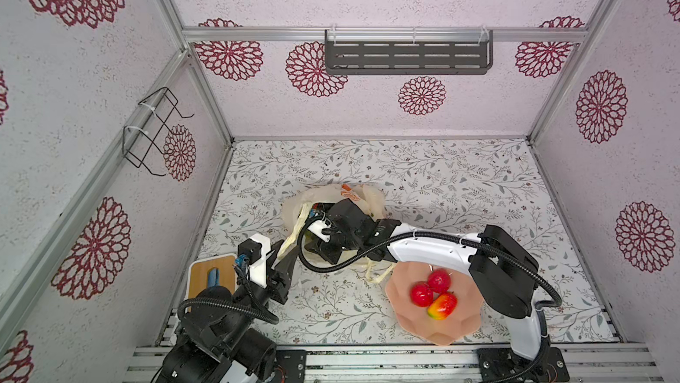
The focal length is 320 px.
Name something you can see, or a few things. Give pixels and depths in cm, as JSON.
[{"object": "red yellow mango", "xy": [443, 305], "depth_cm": 80.3}]
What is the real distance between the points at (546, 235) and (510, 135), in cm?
44.0
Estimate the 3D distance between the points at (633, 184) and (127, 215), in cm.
125.0
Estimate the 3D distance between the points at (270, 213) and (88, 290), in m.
0.468
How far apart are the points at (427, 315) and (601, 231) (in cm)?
57.3
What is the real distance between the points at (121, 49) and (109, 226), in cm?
39.7
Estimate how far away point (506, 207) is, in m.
1.046
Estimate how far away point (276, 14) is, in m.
0.911
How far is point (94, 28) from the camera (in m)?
0.661
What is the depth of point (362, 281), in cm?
89.0
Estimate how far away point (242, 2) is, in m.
0.886
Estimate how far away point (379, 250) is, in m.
0.644
